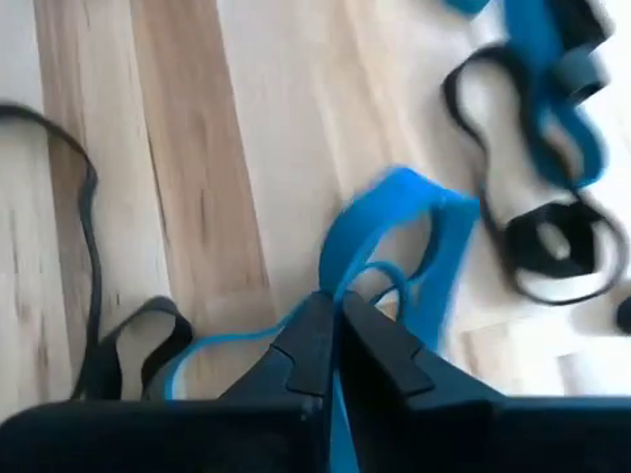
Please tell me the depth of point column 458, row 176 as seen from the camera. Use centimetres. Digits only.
23.1
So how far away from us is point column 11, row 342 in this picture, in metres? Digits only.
0.168
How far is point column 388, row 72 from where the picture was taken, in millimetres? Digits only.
235
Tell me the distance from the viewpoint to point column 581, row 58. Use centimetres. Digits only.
23.1
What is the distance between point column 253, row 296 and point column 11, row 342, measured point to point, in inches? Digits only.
4.0
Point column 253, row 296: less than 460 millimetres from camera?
yes
